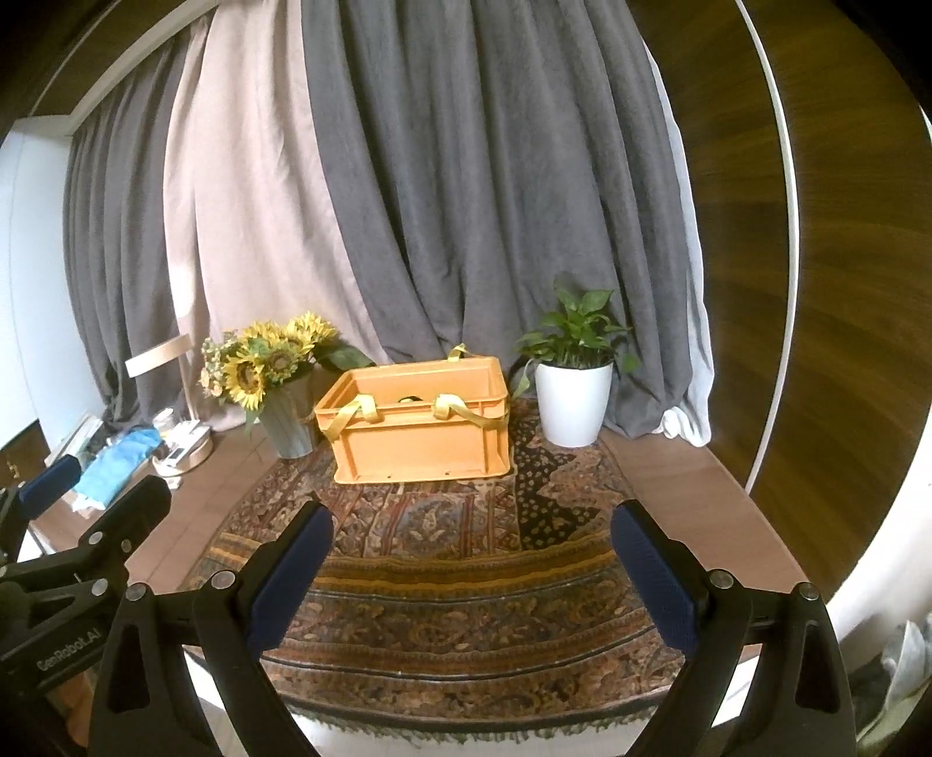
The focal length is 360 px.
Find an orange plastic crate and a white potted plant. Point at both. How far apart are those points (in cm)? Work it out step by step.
Orange plastic crate: at (402, 442), depth ~ 54.4 cm
White potted plant: at (577, 343), depth ~ 56.8 cm
Difference in the image plane ~ 32.2 cm
Depth difference = 56.8 - 54.4 = 2.4 cm
Distance = sqrt(difference in the image plane**2 + depth difference**2) = sqrt(32.2**2 + 2.4**2) = 32.3 cm
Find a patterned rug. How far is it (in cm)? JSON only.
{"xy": [461, 608], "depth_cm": 35.0}
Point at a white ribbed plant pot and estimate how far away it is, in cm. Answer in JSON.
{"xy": [571, 398], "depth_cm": 58.3}
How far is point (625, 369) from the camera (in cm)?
63.8
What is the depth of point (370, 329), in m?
0.803
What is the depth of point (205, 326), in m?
0.744
